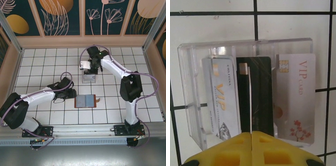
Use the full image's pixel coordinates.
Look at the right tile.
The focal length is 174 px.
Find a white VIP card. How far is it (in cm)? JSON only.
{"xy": [296, 97], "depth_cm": 16.0}
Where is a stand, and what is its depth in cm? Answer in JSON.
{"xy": [191, 84], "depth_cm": 19.0}
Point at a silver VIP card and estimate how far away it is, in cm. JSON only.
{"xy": [222, 110], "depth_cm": 16.9}
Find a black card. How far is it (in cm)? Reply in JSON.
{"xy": [261, 93], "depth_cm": 15.3}
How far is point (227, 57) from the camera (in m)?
0.149
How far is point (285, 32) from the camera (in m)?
0.207
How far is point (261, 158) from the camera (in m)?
0.064
